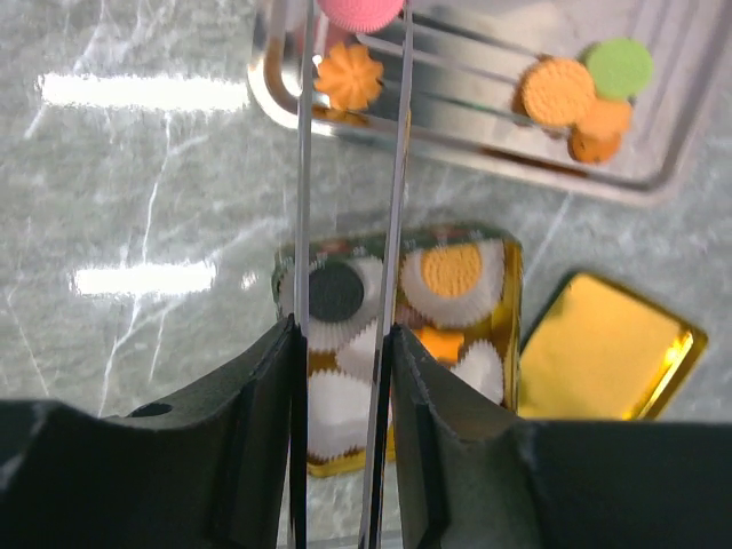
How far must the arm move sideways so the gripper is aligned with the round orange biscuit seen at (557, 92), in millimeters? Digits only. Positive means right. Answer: +137
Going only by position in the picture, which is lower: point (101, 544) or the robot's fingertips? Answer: point (101, 544)
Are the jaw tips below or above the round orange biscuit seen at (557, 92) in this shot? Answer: below
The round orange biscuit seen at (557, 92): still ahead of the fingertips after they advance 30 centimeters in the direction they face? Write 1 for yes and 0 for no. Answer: 0
